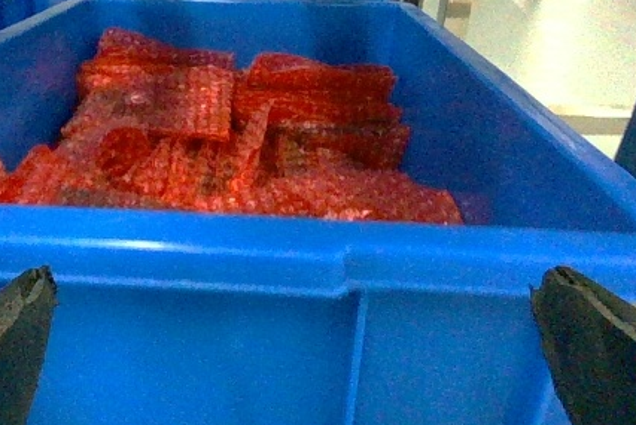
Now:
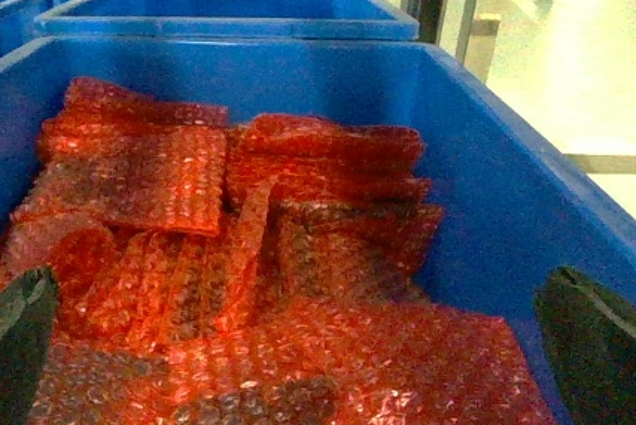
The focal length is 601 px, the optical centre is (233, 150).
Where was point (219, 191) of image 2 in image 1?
[229, 110]
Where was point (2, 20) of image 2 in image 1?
out of view
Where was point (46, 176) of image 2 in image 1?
[87, 102]
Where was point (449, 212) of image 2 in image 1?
[417, 131]
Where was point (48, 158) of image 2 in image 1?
[87, 91]
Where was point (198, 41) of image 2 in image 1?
out of view
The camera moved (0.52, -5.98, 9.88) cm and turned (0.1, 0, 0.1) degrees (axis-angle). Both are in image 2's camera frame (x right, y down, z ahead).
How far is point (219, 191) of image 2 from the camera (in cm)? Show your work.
In image 1: (229, 110)
Lens distortion: small
Without the rotation = (229, 110) rotated by (-0.1, 0, -0.1) degrees = (229, 111)
Shift in y = 111 - 191 = -80 px
Pixels from centre = 111 - 150 = -39 px
Depth = (focal length * move down - pixels from centre * move ahead) / shift = (601 * (-5.98) - (-39) * 9.88) / (-80) = (-3593.98 - (-385.32)) / (-80) = -3208.66 / (-80) = 40.1 cm
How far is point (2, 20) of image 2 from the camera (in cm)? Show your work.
In image 1: out of view, so can't triangulate
Depth by eye: about 69.3 cm
